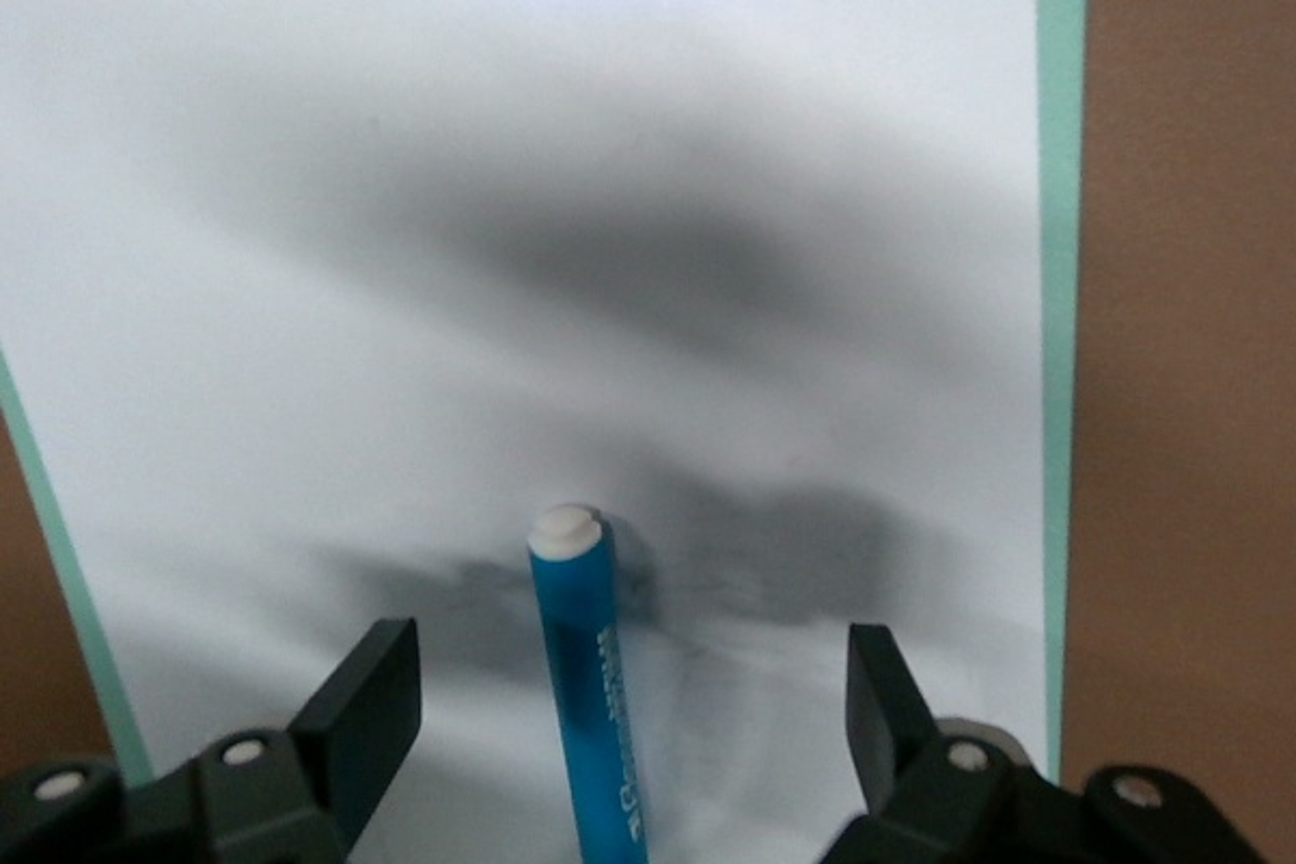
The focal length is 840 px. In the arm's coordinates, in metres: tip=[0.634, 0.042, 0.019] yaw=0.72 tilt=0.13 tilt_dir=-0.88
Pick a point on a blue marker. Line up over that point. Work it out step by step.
Blue marker: pixel (587, 681)
Spot straight below the gripper: (645, 599)
Gap right in the image ~ -0.011 m
Gap up in the image ~ -0.011 m
Image right, in the arm's axes = (cos(yaw), sin(yaw)) = (cos(0.72), sin(0.72)) = (0.752, 0.659)
Image up, in the arm's axes = (-sin(yaw), cos(yaw)) = (-0.659, 0.752)
Move = gap right * image right + gap up * image up = -0.011 * (0.752, 0.659) + (-0.011) * (-0.659, 0.752) = (-0.001, -0.016) m
Target = tip + move = (0.634, 0.042) + (-0.001, -0.016) = (0.633, 0.026) m
Distance to move = sqrt((-0.001)**2 + (-0.016)**2) = 0.016 m
Lined up to begin with (within 0.02 m)? 0.016 < 0.02, so yes
